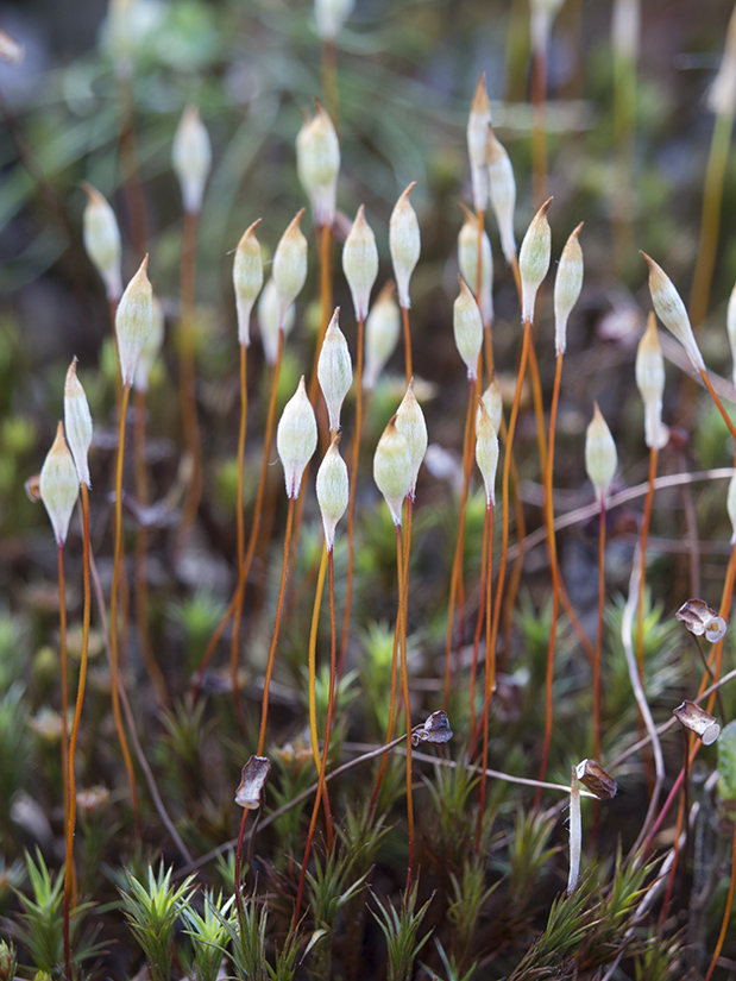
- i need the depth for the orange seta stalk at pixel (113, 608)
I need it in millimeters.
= 66
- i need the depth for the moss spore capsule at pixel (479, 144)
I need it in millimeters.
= 68
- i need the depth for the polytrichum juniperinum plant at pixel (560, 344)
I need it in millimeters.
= 63
